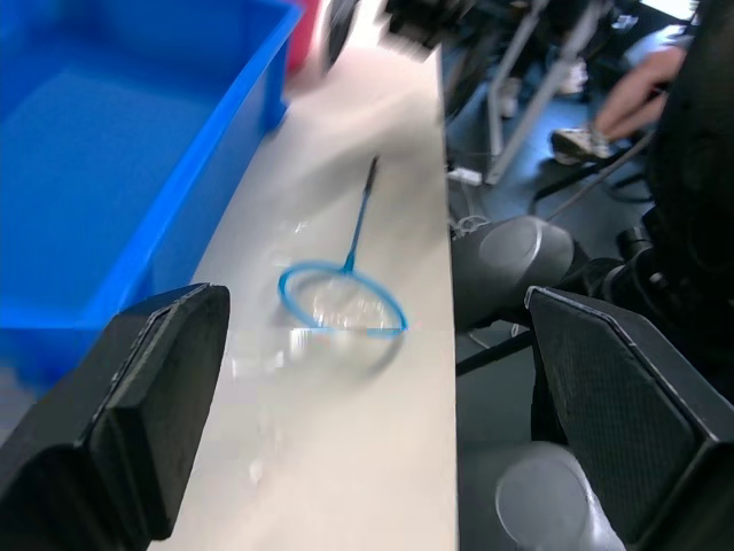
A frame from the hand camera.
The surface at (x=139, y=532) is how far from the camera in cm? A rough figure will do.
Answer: 7
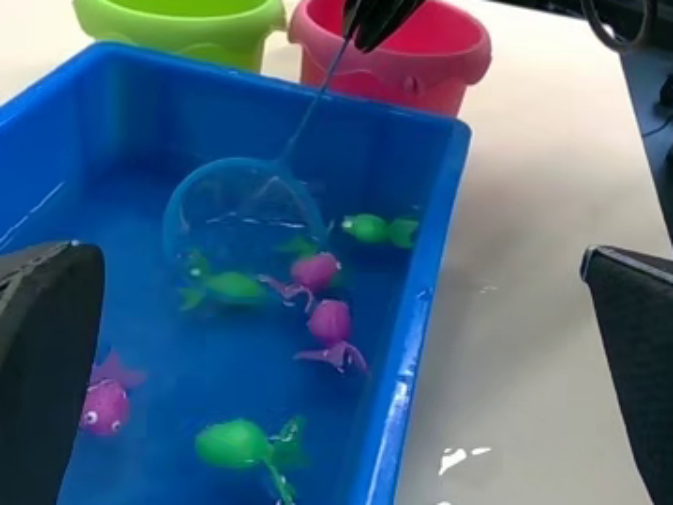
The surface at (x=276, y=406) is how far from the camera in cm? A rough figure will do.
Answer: 27
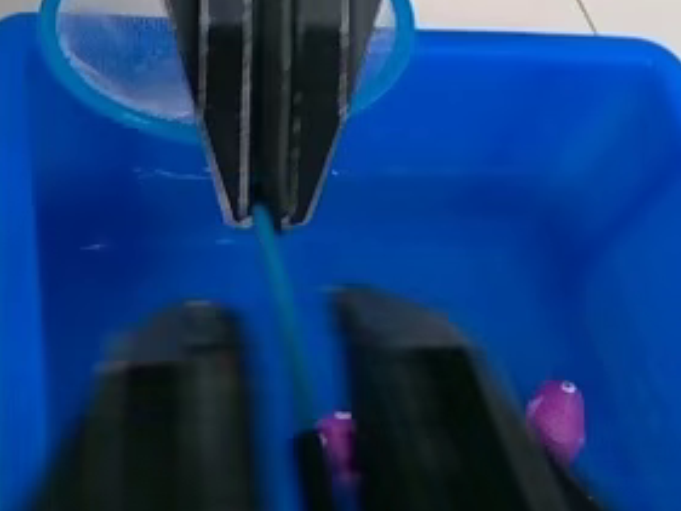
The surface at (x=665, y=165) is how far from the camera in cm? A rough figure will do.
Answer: 28
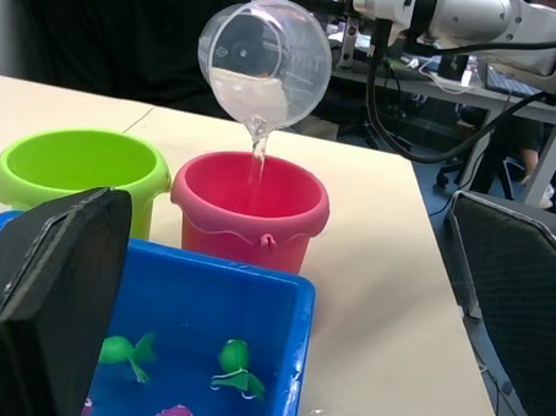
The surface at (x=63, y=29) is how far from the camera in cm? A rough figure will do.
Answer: 90
